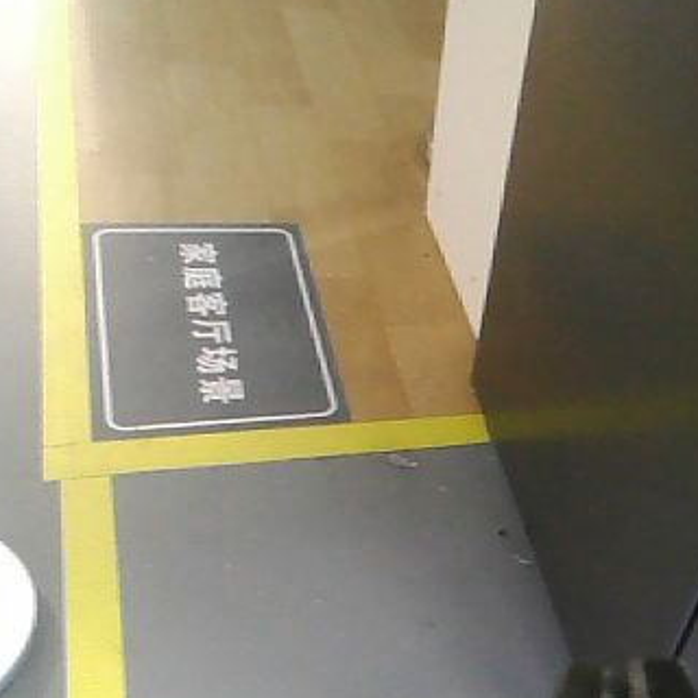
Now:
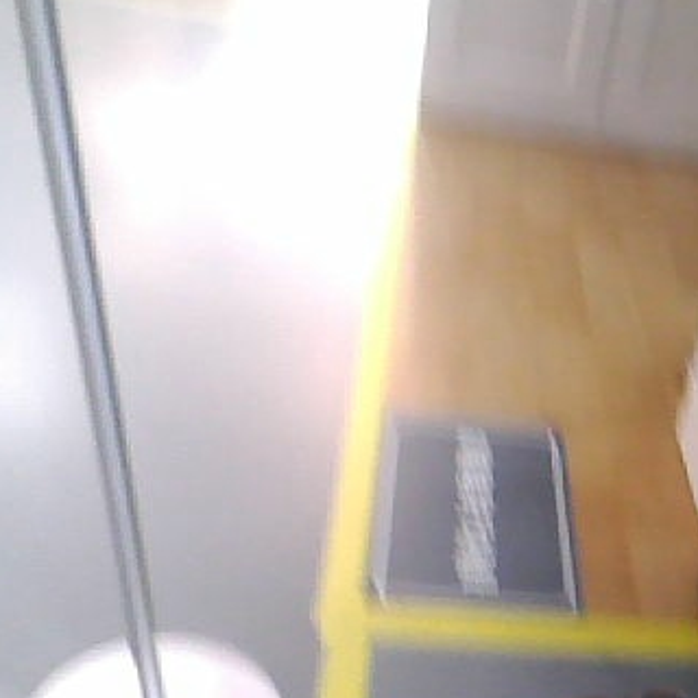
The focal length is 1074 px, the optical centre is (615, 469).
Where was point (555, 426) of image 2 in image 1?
[288, 221]
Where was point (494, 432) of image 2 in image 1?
[218, 236]
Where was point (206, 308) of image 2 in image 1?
out of view
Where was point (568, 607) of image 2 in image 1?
[331, 410]
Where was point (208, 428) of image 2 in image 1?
out of view
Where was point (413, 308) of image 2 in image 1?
[97, 95]
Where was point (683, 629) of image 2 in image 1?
[457, 416]
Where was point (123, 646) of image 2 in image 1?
out of view
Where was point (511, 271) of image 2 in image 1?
[209, 42]
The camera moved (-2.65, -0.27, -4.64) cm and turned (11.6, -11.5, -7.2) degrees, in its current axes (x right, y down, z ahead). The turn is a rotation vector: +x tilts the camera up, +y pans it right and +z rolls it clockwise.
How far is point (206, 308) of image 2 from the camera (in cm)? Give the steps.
In image 1: out of view, so can't triangulate
Depth ≈ 198.9 cm
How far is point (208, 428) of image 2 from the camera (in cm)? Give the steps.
In image 1: out of view, so can't triangulate
Depth ≈ 172.7 cm
